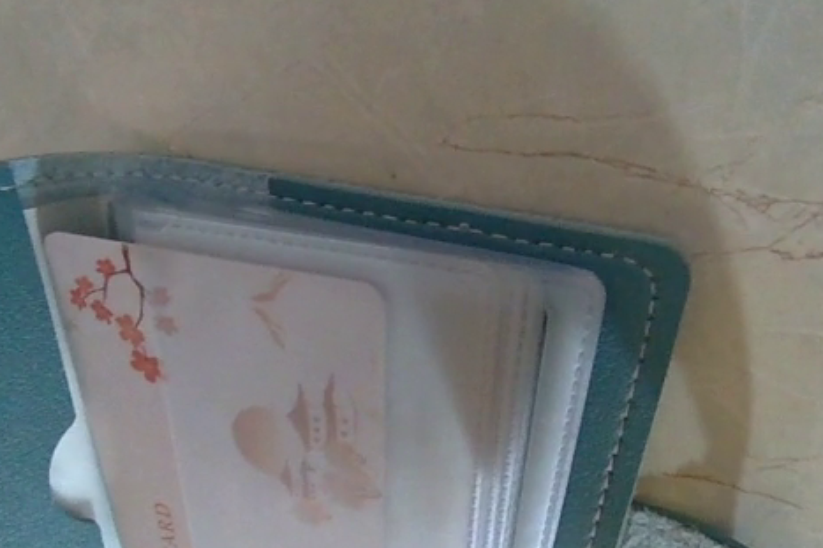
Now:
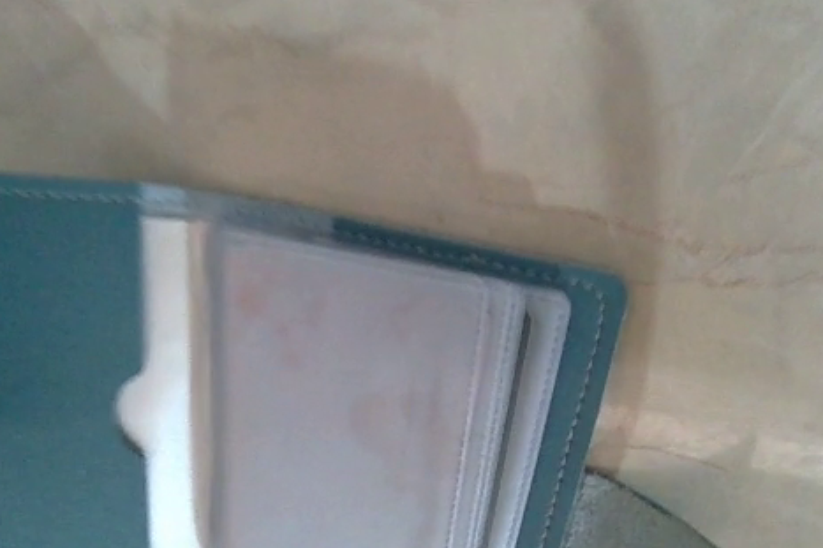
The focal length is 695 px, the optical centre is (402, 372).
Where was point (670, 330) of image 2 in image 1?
[723, 322]
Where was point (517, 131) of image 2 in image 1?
[490, 38]
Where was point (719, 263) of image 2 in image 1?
[800, 225]
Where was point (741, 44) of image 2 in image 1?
out of view
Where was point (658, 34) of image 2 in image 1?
out of view
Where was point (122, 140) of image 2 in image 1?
out of view
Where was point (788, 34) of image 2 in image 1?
out of view
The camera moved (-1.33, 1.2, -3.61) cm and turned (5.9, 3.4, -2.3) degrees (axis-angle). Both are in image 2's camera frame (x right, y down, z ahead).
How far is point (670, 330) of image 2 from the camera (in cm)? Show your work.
Match in image 1: (723, 322)
Lens distortion: small
Without the rotation = (723, 322) rotated by (-5.9, -3.4, 2.3) degrees = (674, 406)
Shift in y = 406 − 330 = 76 px
Pixels from centre = 406 − 372 = 34 px
Depth = (focal length × move down − pixels from centre × move ahead) ÷ shift = (695 × 1.2 − 34 × (-3.61)) ÷ 76 = (834 − (-122.74)) ÷ 76 = 956.74 ÷ 76 = 12.6 cm
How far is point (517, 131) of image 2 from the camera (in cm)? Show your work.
Match in image 1: (490, 38)
Lens distortion: small
Without the rotation = (490, 38) rotated by (-5.9, -3.4, 2.3) degrees = (457, 127)
Shift in x = 457 − 517 = -60 px
Pixels from centre = 457 − 402 = 55 px
Depth = (focal length × move right − pixels from centre × move ahead) ÷ shift = (695 × (-1.33) − 55 × (-3.61)) ÷ (-60) = (-924.35 − (-198.55)) ÷ (-60) = -725.8 ÷ (-60) = 12.1 cm
